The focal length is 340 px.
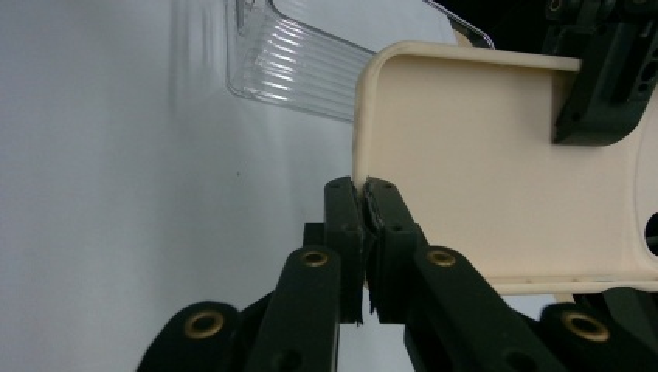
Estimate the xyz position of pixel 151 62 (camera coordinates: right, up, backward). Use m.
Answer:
(-0.110, 0.076, -0.207)

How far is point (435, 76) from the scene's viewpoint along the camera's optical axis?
0.355 ft

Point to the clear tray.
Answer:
[303,58]

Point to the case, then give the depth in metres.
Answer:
(481,155), 0.118 metres

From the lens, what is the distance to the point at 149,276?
162 mm

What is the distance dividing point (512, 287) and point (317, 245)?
0.09 m

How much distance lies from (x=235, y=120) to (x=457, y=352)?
0.669 ft

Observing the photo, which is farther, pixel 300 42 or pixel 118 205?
pixel 300 42

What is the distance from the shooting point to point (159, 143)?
19.1 cm

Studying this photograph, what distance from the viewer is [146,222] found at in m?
0.17

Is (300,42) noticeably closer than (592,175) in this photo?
No

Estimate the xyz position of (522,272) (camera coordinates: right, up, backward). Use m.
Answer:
(0.077, -0.034, -0.133)

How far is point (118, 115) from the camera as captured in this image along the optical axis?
18.4 cm

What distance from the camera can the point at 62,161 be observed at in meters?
0.16

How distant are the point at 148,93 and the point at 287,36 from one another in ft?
0.29

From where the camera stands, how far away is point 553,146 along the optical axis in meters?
0.12

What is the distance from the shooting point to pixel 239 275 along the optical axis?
0.19 m

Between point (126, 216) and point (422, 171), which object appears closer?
point (422, 171)

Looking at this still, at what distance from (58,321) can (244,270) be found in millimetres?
82
